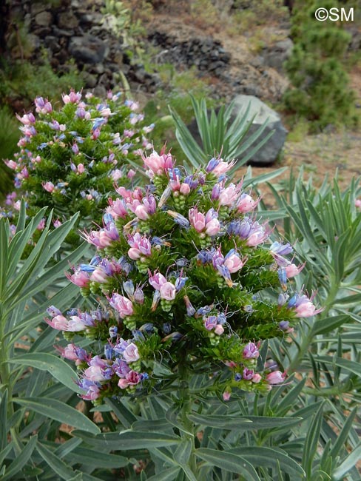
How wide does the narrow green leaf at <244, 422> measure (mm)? I'd estimate 10 millimetres.
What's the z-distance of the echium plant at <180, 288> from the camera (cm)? Close to 52.3 centimetres.
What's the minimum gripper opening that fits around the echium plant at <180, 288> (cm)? Looks like 19.1 centimetres.
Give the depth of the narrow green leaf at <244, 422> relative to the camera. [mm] Approximately 551 millimetres.
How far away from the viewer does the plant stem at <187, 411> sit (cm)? It's roughly 57.3 centimetres from the lens.
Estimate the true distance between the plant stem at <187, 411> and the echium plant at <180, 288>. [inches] About 4.7 inches, straight-line.
